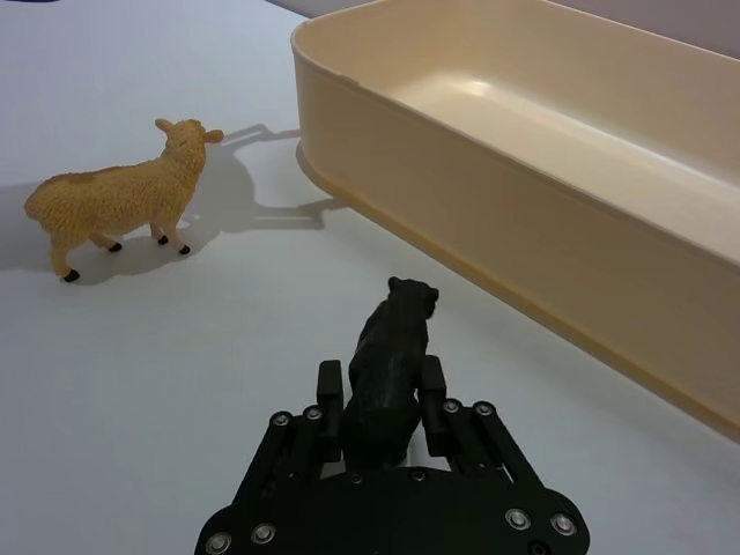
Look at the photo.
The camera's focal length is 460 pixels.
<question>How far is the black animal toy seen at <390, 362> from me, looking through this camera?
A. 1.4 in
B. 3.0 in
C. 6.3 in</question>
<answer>C</answer>
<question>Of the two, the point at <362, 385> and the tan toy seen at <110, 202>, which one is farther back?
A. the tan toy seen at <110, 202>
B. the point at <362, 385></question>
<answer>A</answer>
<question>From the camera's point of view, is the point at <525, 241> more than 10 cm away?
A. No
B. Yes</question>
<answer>B</answer>
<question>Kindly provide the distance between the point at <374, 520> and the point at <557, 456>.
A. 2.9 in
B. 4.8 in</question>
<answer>B</answer>
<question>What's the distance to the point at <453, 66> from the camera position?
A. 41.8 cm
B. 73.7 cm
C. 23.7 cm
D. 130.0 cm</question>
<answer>A</answer>
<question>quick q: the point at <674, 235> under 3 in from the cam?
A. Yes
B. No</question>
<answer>B</answer>
